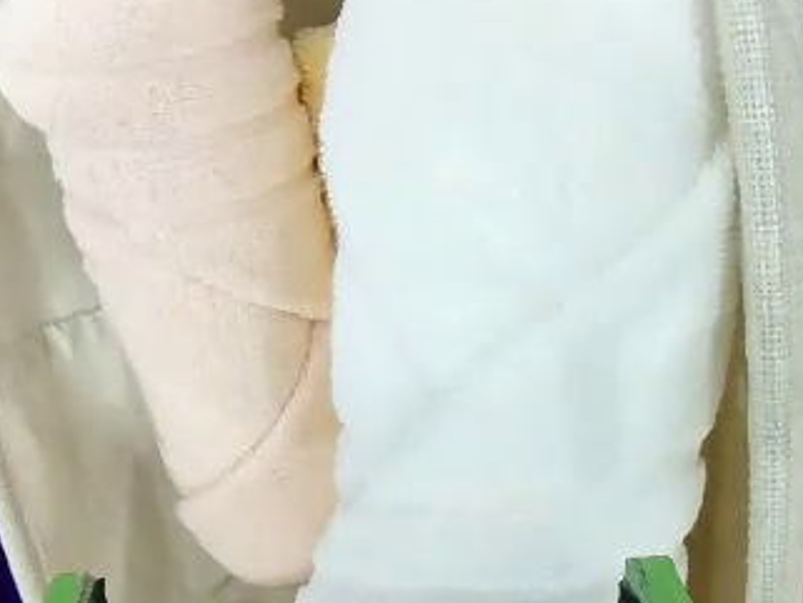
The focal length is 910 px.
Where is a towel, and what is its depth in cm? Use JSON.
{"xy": [529, 161], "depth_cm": 14.1}
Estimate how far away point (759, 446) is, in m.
0.146
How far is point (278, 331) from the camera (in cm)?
23.8
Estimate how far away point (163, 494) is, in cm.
31.2
